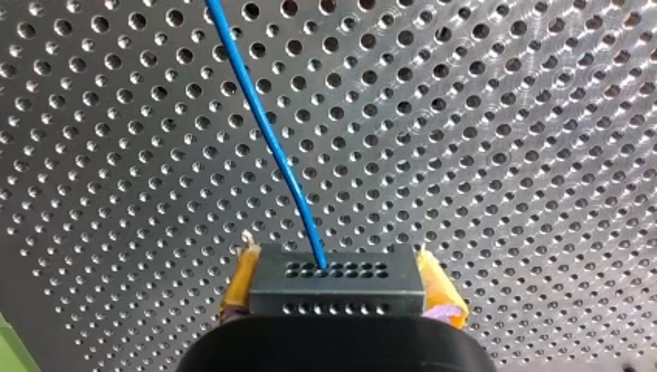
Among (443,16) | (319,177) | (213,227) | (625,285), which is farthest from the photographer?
(625,285)

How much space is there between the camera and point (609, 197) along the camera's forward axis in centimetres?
32.1

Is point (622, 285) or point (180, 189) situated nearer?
point (180, 189)

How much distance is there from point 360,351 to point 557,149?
26.1cm

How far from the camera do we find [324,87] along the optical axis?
0.269 meters

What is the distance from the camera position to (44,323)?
1.252 ft

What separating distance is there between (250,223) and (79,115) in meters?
0.124

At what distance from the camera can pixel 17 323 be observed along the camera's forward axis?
1.250 feet

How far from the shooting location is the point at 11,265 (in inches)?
13.57

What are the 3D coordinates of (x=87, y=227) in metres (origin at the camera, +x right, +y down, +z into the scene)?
(-0.168, 0.019, 0.325)

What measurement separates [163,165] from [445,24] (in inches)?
7.41

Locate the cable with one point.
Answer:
[264,132]

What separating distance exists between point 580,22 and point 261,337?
251mm

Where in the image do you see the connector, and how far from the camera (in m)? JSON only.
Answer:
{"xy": [333, 272], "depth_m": 0.111}

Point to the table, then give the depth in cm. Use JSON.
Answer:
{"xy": [504, 117], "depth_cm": 28.0}

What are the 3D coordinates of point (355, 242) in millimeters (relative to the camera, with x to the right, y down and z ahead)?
(18, 31, 337)

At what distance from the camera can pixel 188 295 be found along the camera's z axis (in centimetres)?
36.5

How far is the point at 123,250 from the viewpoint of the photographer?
1.107ft

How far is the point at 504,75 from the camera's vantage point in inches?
10.46

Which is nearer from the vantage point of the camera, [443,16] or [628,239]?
[443,16]
